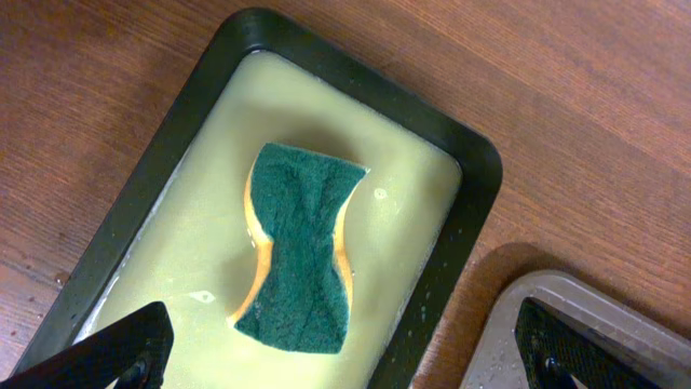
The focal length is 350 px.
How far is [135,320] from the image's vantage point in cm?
8.1

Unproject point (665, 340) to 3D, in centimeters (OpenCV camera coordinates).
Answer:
(25.5, 11.6, 27.8)

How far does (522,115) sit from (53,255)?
13.16 inches

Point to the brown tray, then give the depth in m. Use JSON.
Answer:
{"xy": [507, 314], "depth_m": 0.250}

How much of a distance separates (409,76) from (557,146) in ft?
0.434

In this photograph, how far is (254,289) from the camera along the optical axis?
0.203 meters

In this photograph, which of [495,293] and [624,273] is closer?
[495,293]

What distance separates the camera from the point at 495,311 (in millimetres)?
246

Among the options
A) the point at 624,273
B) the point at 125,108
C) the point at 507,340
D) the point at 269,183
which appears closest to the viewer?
the point at 269,183

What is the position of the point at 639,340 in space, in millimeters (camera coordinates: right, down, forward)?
(235, 117, 278)

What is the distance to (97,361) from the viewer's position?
68 mm

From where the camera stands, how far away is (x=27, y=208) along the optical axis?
0.207 meters

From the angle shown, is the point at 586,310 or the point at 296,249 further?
the point at 586,310

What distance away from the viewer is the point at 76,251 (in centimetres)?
21.0

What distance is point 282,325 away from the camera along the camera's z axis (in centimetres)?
19.9

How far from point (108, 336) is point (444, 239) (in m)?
0.202

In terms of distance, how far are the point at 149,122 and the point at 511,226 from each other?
264 millimetres

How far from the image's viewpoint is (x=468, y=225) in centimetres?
22.3

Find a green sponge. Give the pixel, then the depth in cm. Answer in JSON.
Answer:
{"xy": [300, 249], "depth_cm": 20.3}
